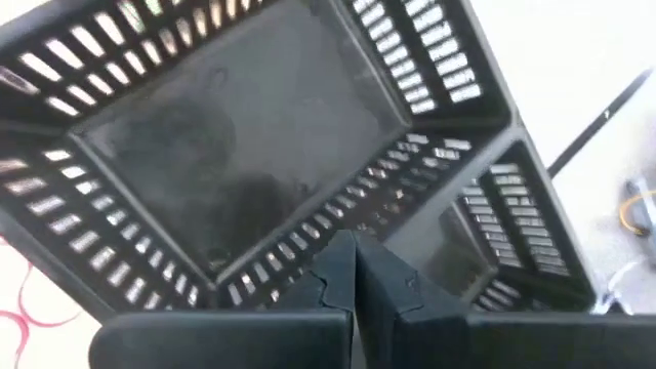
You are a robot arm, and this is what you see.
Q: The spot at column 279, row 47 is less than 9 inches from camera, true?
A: yes
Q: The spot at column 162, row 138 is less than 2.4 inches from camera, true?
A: no
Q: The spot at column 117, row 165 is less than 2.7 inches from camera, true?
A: no
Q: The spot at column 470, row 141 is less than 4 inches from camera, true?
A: no
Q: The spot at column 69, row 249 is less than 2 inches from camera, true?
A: no
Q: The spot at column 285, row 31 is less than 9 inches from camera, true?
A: yes
